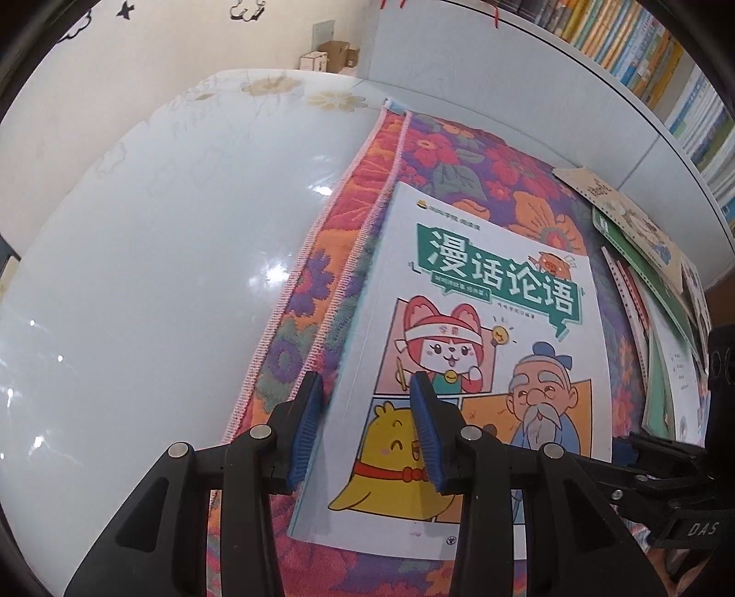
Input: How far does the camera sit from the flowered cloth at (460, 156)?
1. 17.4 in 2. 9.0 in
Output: 2. 9.0 in
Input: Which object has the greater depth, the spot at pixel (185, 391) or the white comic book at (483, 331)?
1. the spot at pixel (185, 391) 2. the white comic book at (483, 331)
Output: 2. the white comic book at (483, 331)
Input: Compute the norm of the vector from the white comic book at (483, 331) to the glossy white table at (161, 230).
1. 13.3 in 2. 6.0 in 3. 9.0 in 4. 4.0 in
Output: 3. 9.0 in
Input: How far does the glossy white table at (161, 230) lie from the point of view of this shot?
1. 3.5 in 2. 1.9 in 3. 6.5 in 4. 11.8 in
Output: 3. 6.5 in
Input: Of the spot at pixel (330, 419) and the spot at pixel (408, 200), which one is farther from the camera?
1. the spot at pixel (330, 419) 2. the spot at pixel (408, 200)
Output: 2. the spot at pixel (408, 200)
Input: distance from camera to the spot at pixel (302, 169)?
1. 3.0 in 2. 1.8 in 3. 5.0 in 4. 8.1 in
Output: 4. 8.1 in
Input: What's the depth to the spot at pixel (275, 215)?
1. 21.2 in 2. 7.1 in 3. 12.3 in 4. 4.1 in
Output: 2. 7.1 in
